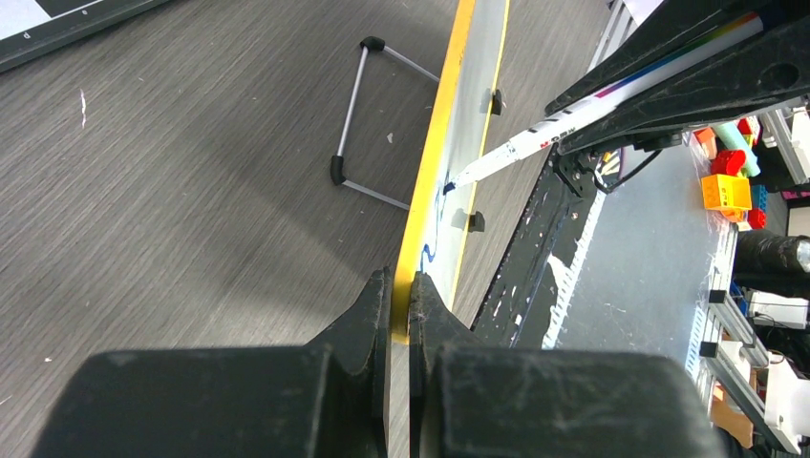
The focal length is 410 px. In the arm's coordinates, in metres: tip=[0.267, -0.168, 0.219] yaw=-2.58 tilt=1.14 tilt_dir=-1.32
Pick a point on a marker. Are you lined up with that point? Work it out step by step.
Marker: at (594, 107)
Where the gripper would land, going straight down: (254, 293)
Offset right in the picture ≈ 0.062 m
Offset up in the picture ≈ 0.066 m
Picture right, in the arm's axes = (cos(yaw), sin(yaw)) = (cos(-2.58), sin(-2.58)) = (-0.846, -0.533)
Picture up, in the arm's axes = (-sin(yaw), cos(yaw)) = (0.533, -0.846)
Move = offset right × picture right + offset up × picture up = 0.062 × (-0.846, -0.533) + 0.066 × (0.533, -0.846) = (-0.017, -0.089) m
Goal = tip + move = (0.267, -0.168) + (-0.017, -0.089) = (0.250, -0.257) m
Length of the move = √((-0.017)² + (-0.089)²) = 0.091 m
Lined up (within 0.02 m)? 0.091 ≥ 0.02, so no
